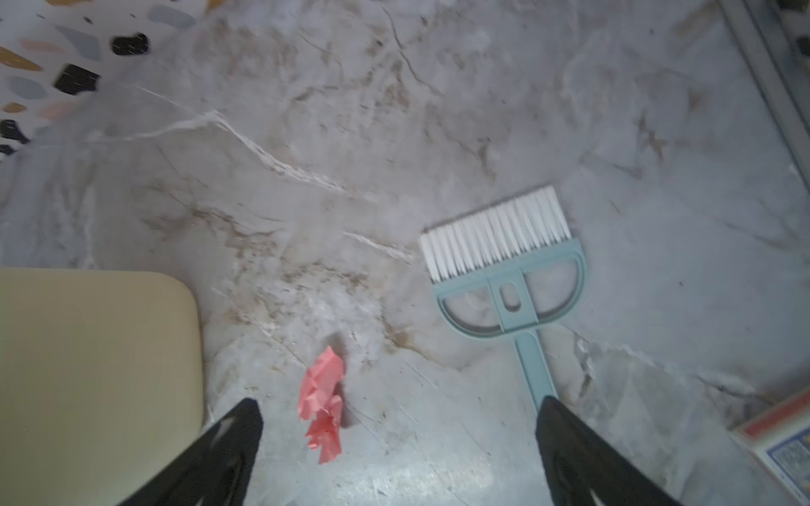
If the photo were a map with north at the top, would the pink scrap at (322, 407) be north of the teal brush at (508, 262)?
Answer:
no
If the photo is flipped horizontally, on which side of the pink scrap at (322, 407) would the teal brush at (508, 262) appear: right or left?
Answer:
left
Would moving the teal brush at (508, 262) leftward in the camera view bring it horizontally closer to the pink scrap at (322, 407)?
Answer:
yes
